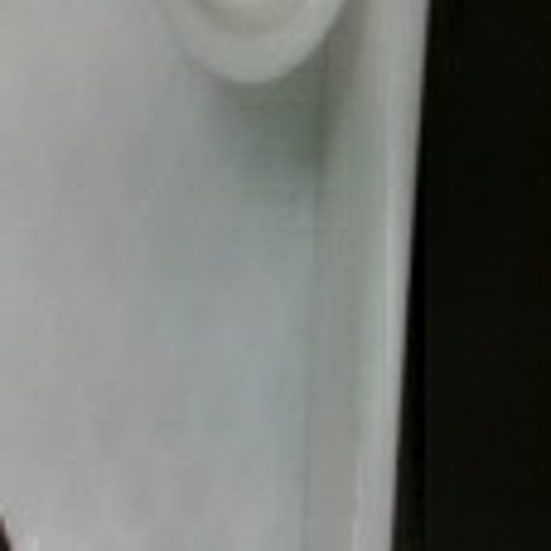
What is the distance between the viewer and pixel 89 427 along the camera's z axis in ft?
0.439

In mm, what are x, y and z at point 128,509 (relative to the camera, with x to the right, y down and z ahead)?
(-26, 23, 139)

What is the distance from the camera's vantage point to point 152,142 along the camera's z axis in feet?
0.413

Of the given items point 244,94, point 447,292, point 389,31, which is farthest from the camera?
point 447,292

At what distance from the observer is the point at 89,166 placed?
0.408 feet

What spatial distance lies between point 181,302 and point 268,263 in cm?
1.6

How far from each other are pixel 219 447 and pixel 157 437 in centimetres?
1.1

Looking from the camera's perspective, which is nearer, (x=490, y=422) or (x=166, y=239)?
(x=166, y=239)

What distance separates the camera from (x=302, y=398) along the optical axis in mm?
142

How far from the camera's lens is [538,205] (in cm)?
15.1

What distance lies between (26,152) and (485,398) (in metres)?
0.094

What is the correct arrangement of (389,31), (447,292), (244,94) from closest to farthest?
(389,31) < (244,94) < (447,292)

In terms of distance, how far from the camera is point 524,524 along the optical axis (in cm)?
16.7

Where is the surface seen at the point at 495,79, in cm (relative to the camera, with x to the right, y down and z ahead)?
(4.2, -2.1, 14.3)

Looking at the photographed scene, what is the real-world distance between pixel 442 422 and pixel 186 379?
0.054 metres

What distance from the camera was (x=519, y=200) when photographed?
15.0 centimetres

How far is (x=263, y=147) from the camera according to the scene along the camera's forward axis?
131 mm

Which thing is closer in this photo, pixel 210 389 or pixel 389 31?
pixel 389 31

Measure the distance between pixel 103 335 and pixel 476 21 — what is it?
74 mm

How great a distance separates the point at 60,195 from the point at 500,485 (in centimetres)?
9.6

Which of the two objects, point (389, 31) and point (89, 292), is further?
point (89, 292)

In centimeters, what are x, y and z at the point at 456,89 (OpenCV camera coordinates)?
(3.4, -2.0, 14.1)

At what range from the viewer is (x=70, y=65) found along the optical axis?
0.395ft
